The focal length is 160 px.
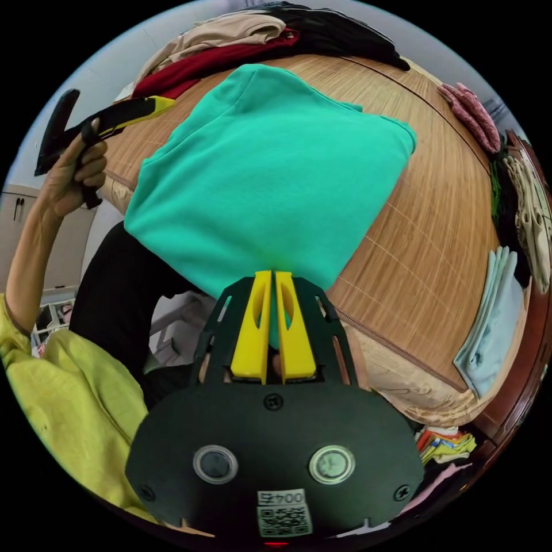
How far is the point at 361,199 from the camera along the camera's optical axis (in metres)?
0.157

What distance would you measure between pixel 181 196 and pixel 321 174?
0.175 meters

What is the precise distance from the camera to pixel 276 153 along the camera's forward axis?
15.2cm

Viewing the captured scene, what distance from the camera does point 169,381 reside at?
11.14 inches

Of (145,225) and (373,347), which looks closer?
(145,225)

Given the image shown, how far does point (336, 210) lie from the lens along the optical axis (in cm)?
15.9

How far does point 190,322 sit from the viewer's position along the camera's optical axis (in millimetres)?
748

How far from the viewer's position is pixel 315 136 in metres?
0.147

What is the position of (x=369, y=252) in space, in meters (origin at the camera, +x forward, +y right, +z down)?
(0.220, 0.142, -0.039)

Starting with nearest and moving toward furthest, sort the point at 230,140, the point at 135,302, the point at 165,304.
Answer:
the point at 230,140, the point at 135,302, the point at 165,304

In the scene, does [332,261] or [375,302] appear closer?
[332,261]

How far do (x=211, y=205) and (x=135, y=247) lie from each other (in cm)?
28.4

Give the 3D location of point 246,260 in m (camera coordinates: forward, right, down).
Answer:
(0.178, -0.034, -0.020)

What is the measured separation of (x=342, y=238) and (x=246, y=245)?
10.9 cm

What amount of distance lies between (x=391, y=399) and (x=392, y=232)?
49.2 centimetres

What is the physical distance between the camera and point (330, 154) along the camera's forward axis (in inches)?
5.82

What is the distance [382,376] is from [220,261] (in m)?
0.342

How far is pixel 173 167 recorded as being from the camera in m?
0.163

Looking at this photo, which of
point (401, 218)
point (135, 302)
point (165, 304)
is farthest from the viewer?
point (165, 304)

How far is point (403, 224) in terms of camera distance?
21.4cm

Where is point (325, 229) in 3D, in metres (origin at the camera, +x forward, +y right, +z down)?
(0.164, 0.053, -0.053)

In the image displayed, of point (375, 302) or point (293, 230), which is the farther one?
point (375, 302)

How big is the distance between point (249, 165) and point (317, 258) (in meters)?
0.133
